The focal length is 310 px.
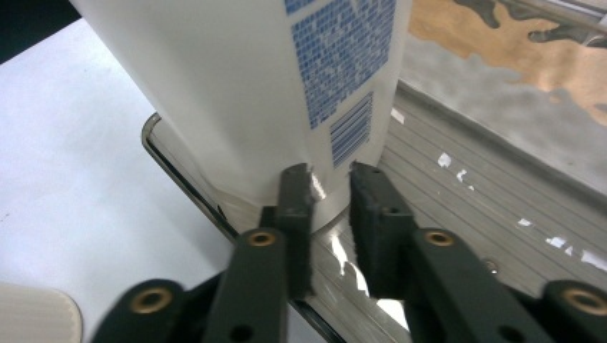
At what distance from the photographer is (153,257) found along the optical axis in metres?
0.171

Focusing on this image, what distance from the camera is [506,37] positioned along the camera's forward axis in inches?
5.73

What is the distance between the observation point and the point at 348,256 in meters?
0.159

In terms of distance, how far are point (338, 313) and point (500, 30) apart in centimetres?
15.4

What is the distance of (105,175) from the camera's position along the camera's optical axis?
0.661 ft

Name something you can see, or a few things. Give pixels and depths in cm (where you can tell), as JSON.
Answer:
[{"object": "tray floor", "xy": [464, 186], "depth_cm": 17.1}, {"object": "white bottle", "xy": [236, 86]}]

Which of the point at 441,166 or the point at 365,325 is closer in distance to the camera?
the point at 365,325

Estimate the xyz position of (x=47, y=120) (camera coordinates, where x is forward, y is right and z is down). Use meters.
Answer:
(0.231, -0.190, -0.038)

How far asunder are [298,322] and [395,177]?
0.093 metres

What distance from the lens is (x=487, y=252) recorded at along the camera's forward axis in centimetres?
15.3

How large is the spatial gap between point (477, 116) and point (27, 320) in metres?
0.248

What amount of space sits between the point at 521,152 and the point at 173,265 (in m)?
0.205

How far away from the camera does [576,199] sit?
0.529ft

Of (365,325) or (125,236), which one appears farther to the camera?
(125,236)

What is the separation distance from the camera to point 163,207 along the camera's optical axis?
18.5 cm

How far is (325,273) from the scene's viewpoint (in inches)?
6.18

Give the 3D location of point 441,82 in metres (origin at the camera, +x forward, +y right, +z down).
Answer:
(0.191, 0.086, -0.055)
